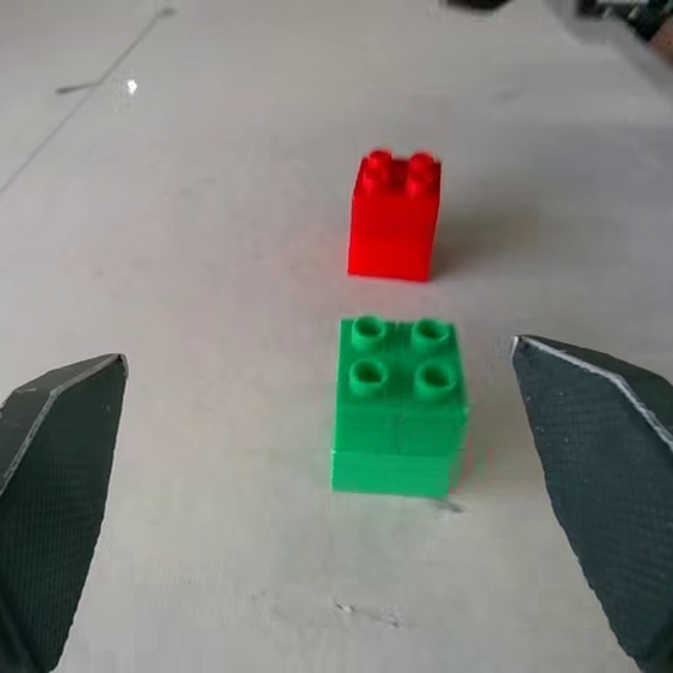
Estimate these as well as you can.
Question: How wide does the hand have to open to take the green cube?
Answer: Width-wise, the green cube comes in at 0.032 m.

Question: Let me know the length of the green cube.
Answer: The real-world length of the green cube comes to approximately 0.048 m.

